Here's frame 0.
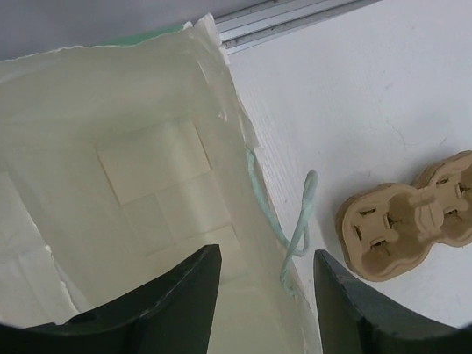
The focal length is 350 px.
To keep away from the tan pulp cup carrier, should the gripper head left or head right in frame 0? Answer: left
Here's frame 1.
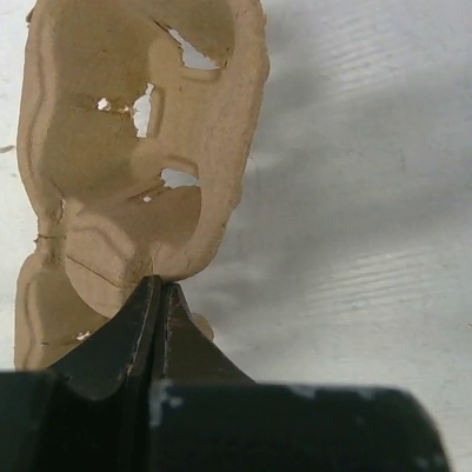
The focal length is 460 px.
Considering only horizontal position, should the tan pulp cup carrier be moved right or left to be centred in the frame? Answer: right
